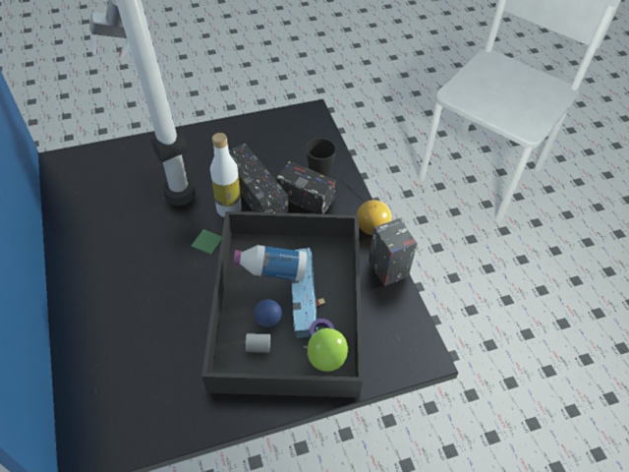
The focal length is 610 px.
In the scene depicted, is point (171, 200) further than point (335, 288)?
Yes

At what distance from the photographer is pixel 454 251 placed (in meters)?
2.461

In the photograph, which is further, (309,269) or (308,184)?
(308,184)

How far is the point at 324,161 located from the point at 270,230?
219mm

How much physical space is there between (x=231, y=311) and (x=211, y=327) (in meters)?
0.111

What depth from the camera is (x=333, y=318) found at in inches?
51.05

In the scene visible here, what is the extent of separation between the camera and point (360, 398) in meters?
1.191

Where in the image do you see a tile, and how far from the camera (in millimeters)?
(206, 242), 1409 millimeters

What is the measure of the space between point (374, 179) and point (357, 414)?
1.078 metres

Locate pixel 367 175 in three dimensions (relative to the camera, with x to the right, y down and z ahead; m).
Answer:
(0.234, -0.268, 2.705)

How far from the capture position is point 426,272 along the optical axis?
239.3 cm

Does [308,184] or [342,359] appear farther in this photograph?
[308,184]

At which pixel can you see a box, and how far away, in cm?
(304, 300), 127.1 cm

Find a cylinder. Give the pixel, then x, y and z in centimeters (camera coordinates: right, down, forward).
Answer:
(257, 343), at (-11.3, 21.5, 121.8)

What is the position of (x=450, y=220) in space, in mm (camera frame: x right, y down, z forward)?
(572, -64, 2558)

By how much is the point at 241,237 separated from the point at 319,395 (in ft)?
1.399

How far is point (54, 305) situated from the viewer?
1.303 meters

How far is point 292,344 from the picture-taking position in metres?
1.256

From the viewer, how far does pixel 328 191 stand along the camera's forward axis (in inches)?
56.58

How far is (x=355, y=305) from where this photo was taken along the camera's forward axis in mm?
1275

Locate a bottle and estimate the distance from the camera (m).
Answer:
[272, 262], 1.240 m
